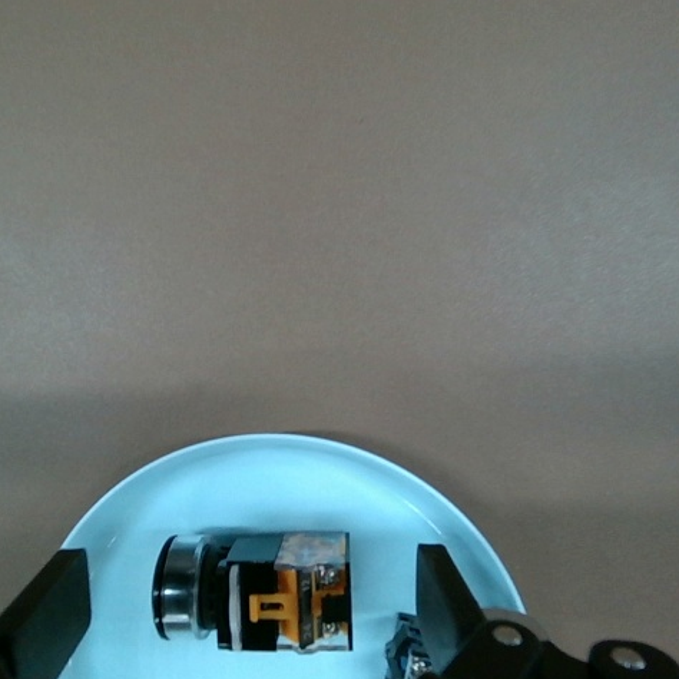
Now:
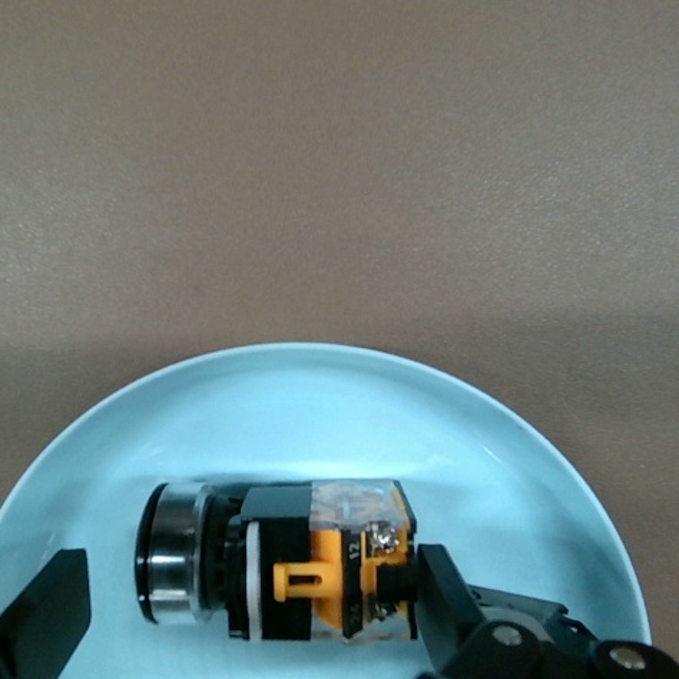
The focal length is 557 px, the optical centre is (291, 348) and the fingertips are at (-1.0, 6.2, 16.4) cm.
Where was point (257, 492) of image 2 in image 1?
[241, 541]
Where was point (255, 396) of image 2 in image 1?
[244, 469]
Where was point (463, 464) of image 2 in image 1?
[397, 519]
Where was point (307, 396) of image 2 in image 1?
[281, 469]
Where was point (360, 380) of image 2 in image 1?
[319, 458]
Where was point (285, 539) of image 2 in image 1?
[258, 576]
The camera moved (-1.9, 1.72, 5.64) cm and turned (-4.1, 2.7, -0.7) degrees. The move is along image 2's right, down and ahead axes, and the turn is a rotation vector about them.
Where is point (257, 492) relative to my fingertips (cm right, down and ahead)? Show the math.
In image 1: (241, 541)
Lens distortion: small
Without the rotation = (241, 541) rotated by (4.1, -2.7, 0.7) degrees = (214, 497)
Disparity in x = 214 - 257 = -43 px
Pixels from centre = 214 - 291 = -77 px
Depth = (focal length × move right - pixels from centre × move ahead) / disparity = (557 × (-1.9) - (-77) × 5.64) / (-43) = (-1058.3 - (-434.28)) / (-43) = -624.02 / (-43) = 14.5 cm
Right of the camera = (x - centre x) × depth / focal length = (257 - 291) × 14.5 / 557 = -0.9 cm
Down from the camera = (y - centre y) × depth / focal length = (492 - 348) × 14.5 / 557 = 3.7 cm
From the fingertips = (right, down, depth) - fingertips = (-0.9, 3.7, 14.5) - (-1.0, 6.2, 16.4) = (0.1, -2.5, -1.9) cm
If I closed now, would that point be between the fingertips? no
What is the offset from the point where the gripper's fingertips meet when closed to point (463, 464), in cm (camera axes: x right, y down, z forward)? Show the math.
In image 1: (397, 519)
Lens distortion: small
Without the rotation = (397, 519) rotated by (4.1, -2.7, 0.7) degrees = (366, 476)
Disparity in x = 366 - 463 = -97 px
Pixels from centre = 366 - 291 = 75 px
Depth = (focal length × move right - pixels from centre × move ahead) / disparity = (557 × (-1.9) - 75 × 5.64) / (-97) = (-1058.3 - 423) / (-97) = -1481.3 / (-97) = 15.3 cm
Right of the camera = (x - centre x) × depth / focal length = (463 - 291) × 15.3 / 557 = 4.7 cm
Down from the camera = (y - centre y) × depth / focal length = (464 - 348) × 15.3 / 557 = 3.2 cm
From the fingertips = (right, down, depth) - fingertips = (4.7, 3.2, 15.3) - (-1.0, 6.2, 16.4) = (5.7, -3.0, -1.1) cm
If I closed now, would that point be between the fingertips? no
